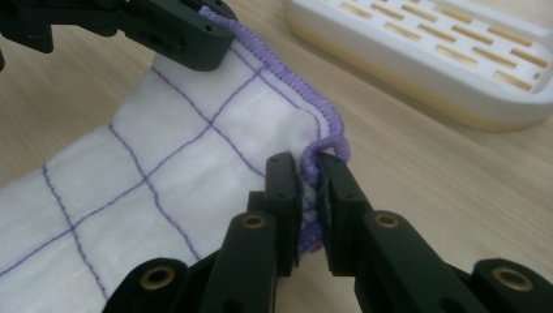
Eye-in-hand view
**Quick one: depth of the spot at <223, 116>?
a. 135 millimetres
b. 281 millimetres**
a.

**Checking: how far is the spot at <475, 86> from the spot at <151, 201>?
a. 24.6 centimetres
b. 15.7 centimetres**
b.

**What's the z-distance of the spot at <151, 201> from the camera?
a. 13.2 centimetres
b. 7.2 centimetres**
a.

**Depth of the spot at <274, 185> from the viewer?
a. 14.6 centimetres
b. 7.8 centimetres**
b.

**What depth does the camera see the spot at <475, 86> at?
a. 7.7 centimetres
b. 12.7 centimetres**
b.

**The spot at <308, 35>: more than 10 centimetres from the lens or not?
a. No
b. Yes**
b.

